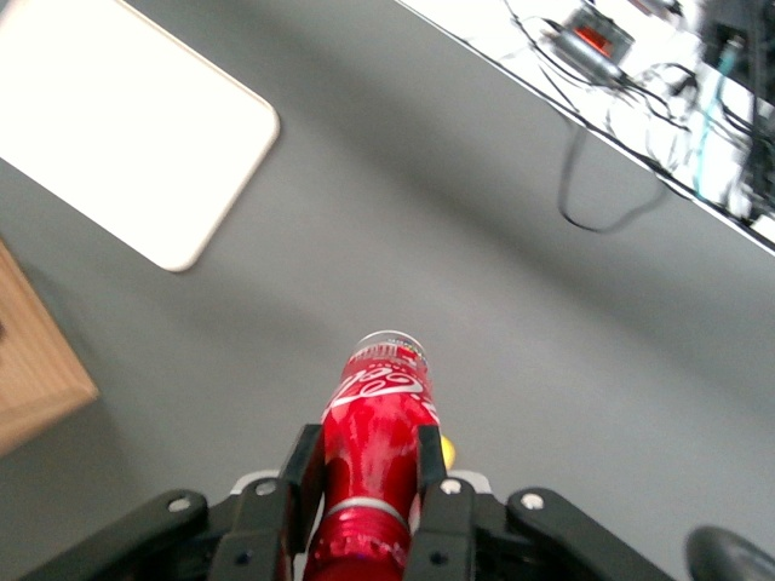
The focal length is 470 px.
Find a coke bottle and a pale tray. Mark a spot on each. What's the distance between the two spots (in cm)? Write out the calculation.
Coke bottle: at (378, 418), depth ≈ 14.8 cm
Pale tray: at (121, 121), depth ≈ 63.1 cm
Difference in the image plane ≈ 45.6 cm
Depth difference = 63.1 - 14.8 = 48.3 cm
Straight-line distance = sqrt(difference in the image plane^2 + depth difference^2) = sqrt(45.6^2 + 48.3^2) = 66.4 cm
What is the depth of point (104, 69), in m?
0.628
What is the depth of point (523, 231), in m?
0.637
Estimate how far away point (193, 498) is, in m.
0.105
